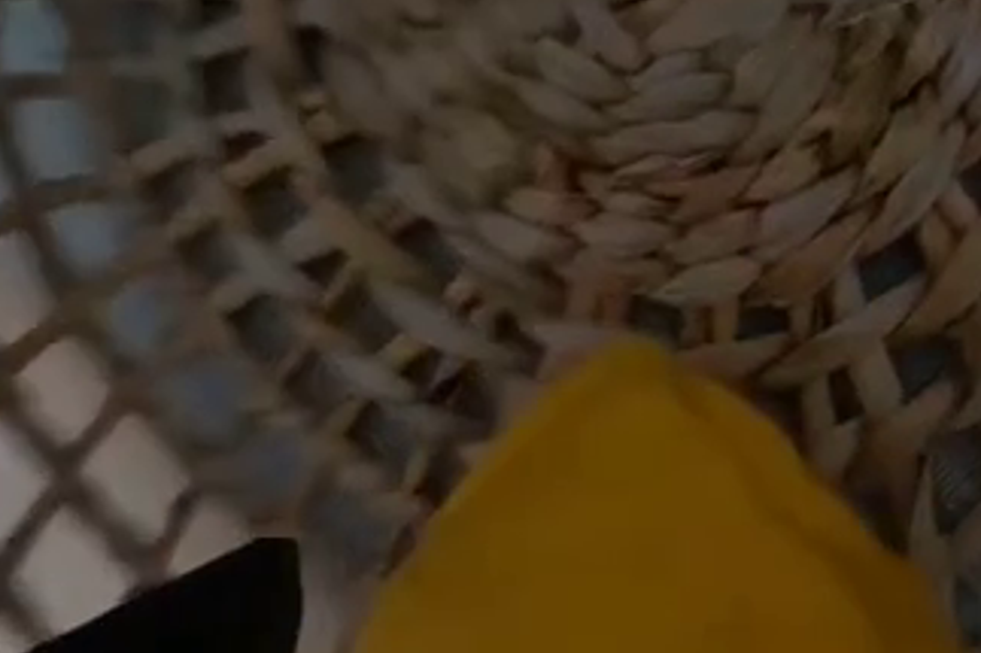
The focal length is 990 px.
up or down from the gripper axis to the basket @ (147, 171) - Up.
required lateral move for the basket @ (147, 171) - Left.
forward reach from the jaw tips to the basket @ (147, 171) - 10 cm.
